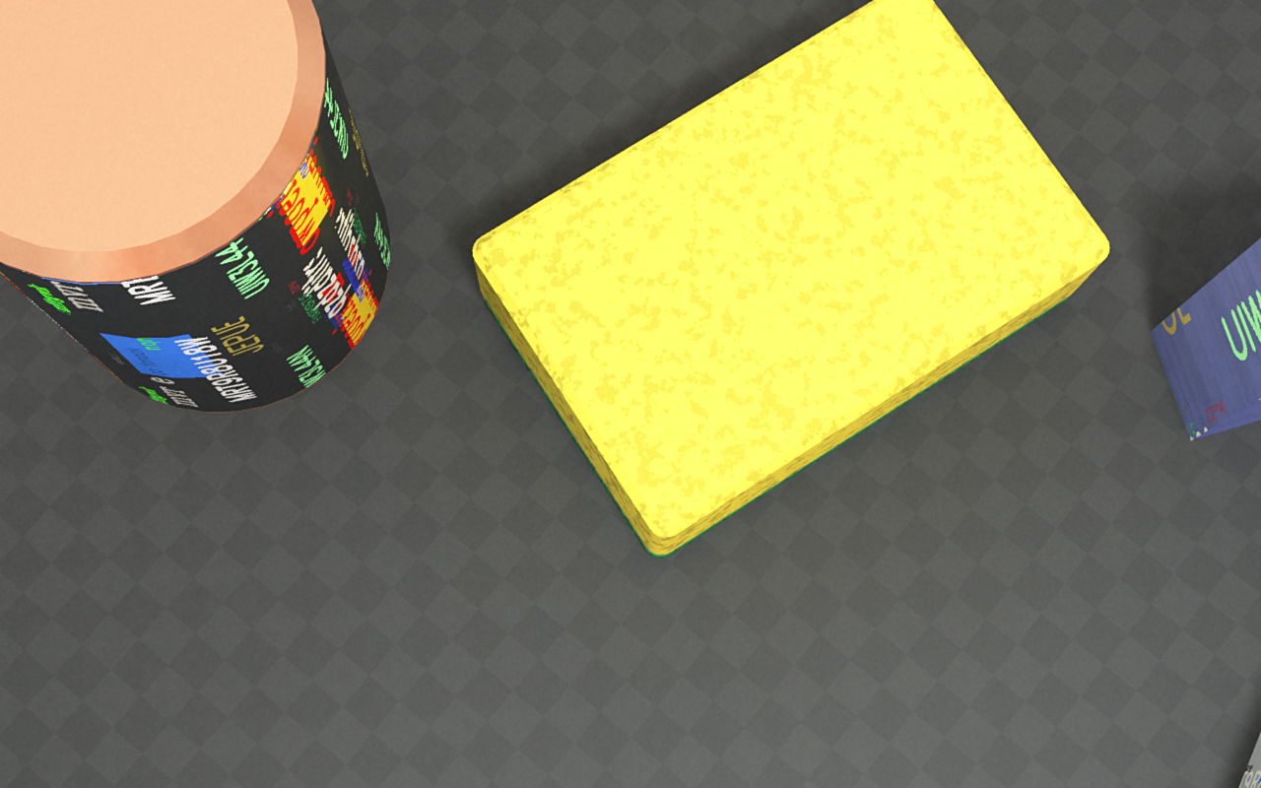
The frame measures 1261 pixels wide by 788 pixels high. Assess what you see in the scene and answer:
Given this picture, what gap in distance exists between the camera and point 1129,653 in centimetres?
39.4

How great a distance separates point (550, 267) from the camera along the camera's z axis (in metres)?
0.373

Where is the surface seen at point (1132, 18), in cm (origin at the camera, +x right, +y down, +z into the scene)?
(12.0, -9.0, 42.8)

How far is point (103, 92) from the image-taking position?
0.302 m

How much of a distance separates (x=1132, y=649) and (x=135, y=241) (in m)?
0.230

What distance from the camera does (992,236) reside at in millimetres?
377

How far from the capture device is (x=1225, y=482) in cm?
40.3

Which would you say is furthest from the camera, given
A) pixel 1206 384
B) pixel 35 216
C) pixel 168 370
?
pixel 1206 384

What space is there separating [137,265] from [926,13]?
0.182 meters

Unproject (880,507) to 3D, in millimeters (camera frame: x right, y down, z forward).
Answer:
(56, 25, 401)

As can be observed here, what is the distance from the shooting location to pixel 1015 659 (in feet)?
1.291

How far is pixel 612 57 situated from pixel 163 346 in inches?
5.41

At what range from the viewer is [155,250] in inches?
11.70

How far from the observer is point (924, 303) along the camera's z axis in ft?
1.225

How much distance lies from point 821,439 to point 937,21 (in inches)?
3.77

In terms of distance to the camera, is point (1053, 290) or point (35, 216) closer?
point (35, 216)

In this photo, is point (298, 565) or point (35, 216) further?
point (298, 565)

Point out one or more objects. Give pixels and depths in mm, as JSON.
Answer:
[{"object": "sponge", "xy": [784, 267], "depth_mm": 374}]
